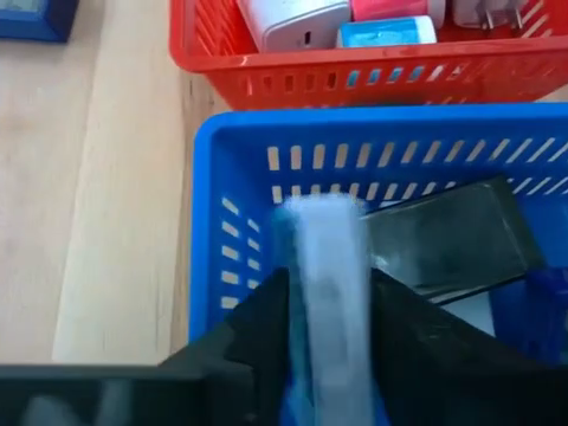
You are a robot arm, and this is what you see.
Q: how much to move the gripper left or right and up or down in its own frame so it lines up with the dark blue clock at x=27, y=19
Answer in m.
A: Left 0.126 m, up 0.080 m
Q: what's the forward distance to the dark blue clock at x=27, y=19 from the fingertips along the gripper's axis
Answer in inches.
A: 3.4 in
